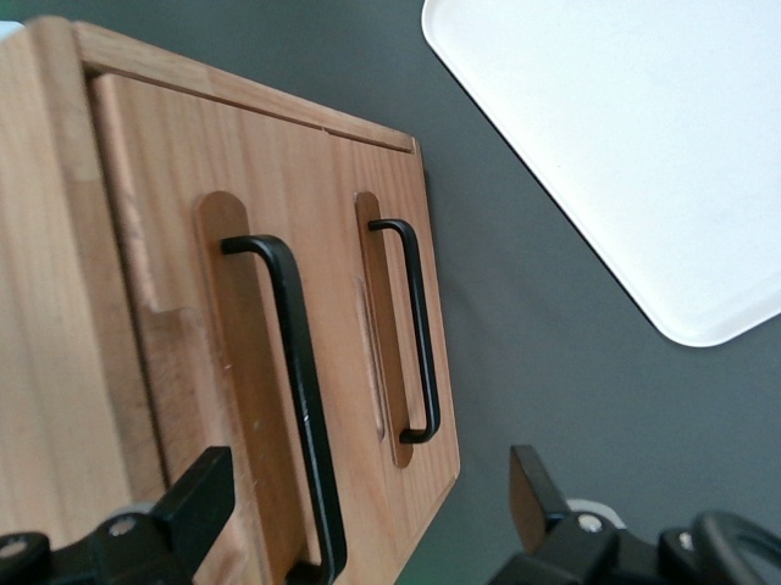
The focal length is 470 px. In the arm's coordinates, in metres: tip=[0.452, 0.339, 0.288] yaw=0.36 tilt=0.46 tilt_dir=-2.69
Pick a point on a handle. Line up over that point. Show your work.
Handle: pixel (275, 252)
Going straight down, the gripper lands at: (535, 297)
Offset right in the image: about -0.061 m
Offset up in the image: about 0.062 m
Image right, in the arm's axes = (cos(yaw), sin(yaw)) = (cos(0.36), sin(0.36)) = (0.936, 0.352)
Image up, in the arm's axes = (-sin(yaw), cos(yaw)) = (-0.352, 0.936)
Move = offset right * image right + offset up * image up = -0.061 * (0.936, 0.352) + 0.062 * (-0.352, 0.936) = (-0.079, 0.037) m
New position = tip + move = (0.452, 0.339) + (-0.079, 0.037) = (0.373, 0.376) m
Distance to move = sqrt((-0.079)^2 + 0.037^2) = 0.087 m
Already lined up (within 0.02 m)? 0.087 >= 0.02, so no
